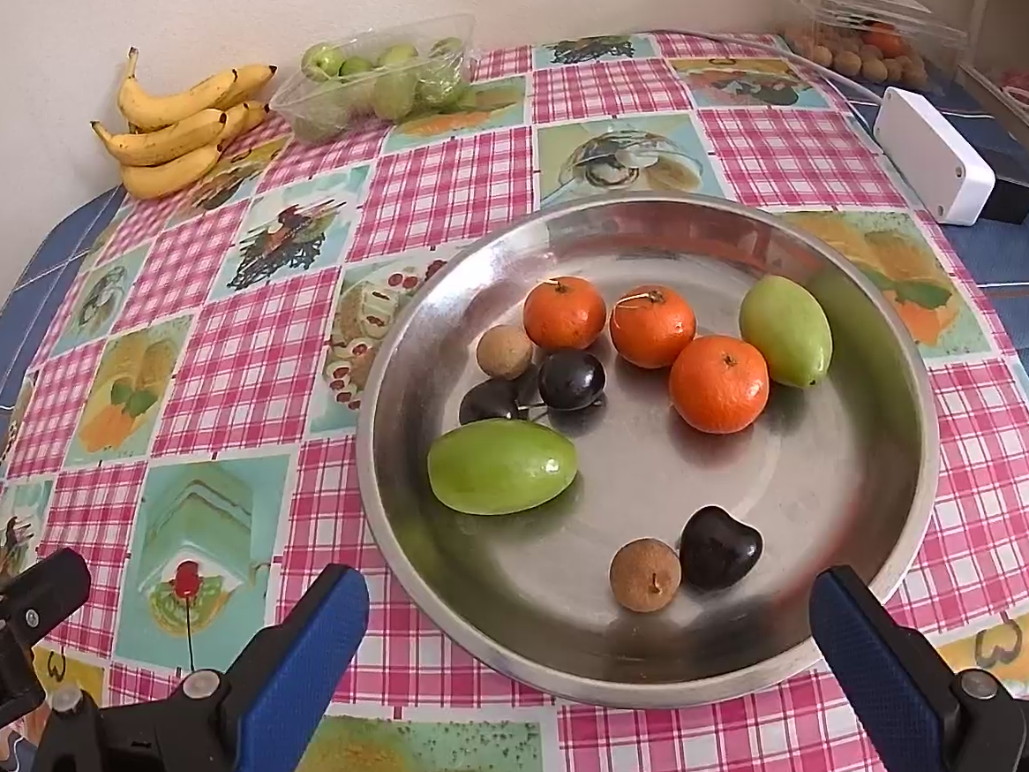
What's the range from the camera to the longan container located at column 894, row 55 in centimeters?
39.1 centimetres, roughly.
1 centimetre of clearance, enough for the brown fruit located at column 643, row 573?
no
